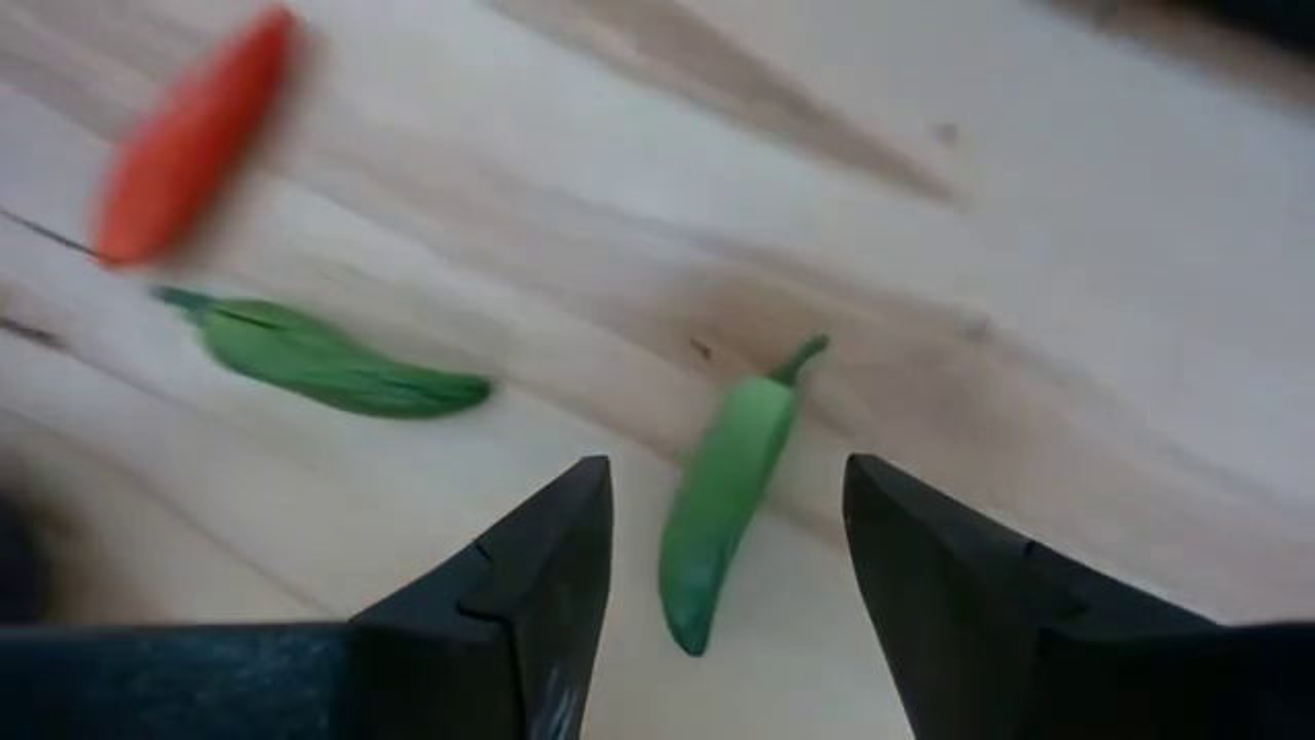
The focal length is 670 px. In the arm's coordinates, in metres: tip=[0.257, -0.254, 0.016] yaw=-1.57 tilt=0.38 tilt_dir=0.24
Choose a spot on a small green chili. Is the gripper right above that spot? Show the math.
Small green chili: at (724, 504)
Where the gripper would land: (730, 471)
Offset right in the image ≈ -0.001 m
Offset up in the image ≈ -0.006 m
Image right, in the arm's axes = (cos(yaw), sin(yaw)) = (cos(-1.57), sin(-1.57)) = (0.001, -1.000)
Image up, in the arm's axes = (-sin(yaw), cos(yaw)) = (1.000, 0.001)
Move = offset right × image right + offset up × image up = -0.001 × (0.001, -1.000) + (-0.006) × (1.000, 0.001) = (-0.006, 0.001) m
New position = tip + move = (0.257, -0.254) + (-0.006, 0.001) = (0.251, -0.253) m
Distance to move = √((-0.006)² + 0.001²) = 0.006 m
Lined up (within 0.02 m)? 0.006 < 0.02, so yes
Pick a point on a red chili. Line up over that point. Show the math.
Red chili: at (196, 134)
Where the gripper would land: (730, 471)
Offset right in the image ≈ -0.100 m
Offset up in the image ≈ 0.063 m
Image right, in the arm's axes = (cos(yaw), sin(yaw)) = (cos(-1.57), sin(-1.57)) = (0.001, -1.000)
Image up, in the arm's axes = (-sin(yaw), cos(yaw)) = (1.000, 0.001)
Move = offset right × image right + offset up × image up = -0.100 × (0.001, -1.000) + 0.063 × (1.000, 0.001) = (0.063, 0.100) m
New position = tip + move = (0.257, -0.254) + (0.063, 0.100) = (0.320, -0.154) m
Distance to move = √(0.063² + 0.100²) = 0.118 m
Lined up before moving (within 0.02 m)? 0.118 ≥ 0.02, so no
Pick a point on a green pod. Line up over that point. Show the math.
Green pod: at (329, 360)
Where the gripper would land: (730, 471)
Offset right in the image ≈ -0.077 m
Offset up in the image ≈ 0.021 m
Image right, in the arm's axes = (cos(yaw), sin(yaw)) = (cos(-1.57), sin(-1.57)) = (0.001, -1.000)
Image up, in the arm's axes = (-sin(yaw), cos(yaw)) = (1.000, 0.001)
Move = offset right × image right + offset up × image up = -0.077 × (0.001, -1.000) + 0.021 × (1.000, 0.001) = (0.021, 0.077) m
New position = tip + move = (0.257, -0.254) + (0.021, 0.077) = (0.278, -0.177) m
Distance to move = √(0.021² + 0.077²) = 0.080 m
Lined up before moving (within 0.02 m)? 0.080 ≥ 0.02, so no
